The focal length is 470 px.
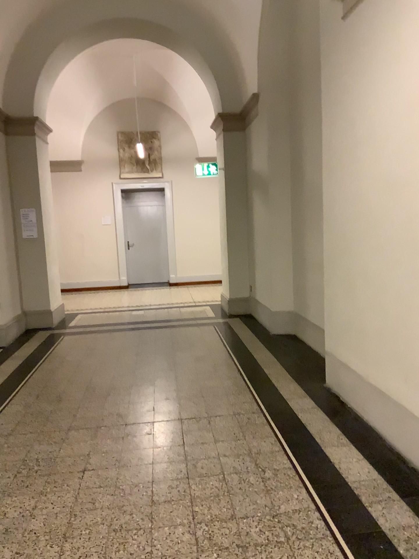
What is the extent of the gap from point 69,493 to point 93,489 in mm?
124

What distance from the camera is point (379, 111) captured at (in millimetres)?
2799

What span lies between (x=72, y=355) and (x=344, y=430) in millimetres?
3056

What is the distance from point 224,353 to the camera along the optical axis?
16.1ft

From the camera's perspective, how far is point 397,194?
8.62 feet

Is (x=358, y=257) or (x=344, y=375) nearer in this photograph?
(x=358, y=257)

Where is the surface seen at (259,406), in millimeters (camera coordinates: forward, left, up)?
(3521, -387, -1004)

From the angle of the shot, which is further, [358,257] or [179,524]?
[358,257]

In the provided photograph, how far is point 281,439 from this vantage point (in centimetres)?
297

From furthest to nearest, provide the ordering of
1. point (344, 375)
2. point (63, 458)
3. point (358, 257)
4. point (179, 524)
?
point (344, 375) → point (358, 257) → point (63, 458) → point (179, 524)

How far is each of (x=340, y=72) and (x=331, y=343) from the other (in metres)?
2.10

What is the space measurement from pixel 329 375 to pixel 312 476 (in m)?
1.39

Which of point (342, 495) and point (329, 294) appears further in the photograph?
point (329, 294)

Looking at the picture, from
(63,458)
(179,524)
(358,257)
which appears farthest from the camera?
(358,257)

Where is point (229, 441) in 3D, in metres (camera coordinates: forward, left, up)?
(2.98, -0.13, -1.08)

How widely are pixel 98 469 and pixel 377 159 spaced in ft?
8.18

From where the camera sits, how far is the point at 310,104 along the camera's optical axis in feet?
15.6

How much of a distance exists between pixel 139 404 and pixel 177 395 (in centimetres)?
32

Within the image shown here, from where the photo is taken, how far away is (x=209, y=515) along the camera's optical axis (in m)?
2.24

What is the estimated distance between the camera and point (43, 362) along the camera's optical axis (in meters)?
4.81

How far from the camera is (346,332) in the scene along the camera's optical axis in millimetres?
3574

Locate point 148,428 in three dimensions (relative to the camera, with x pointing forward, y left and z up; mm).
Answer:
(3219, 416, -1069)

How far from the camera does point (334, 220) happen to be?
3.67m
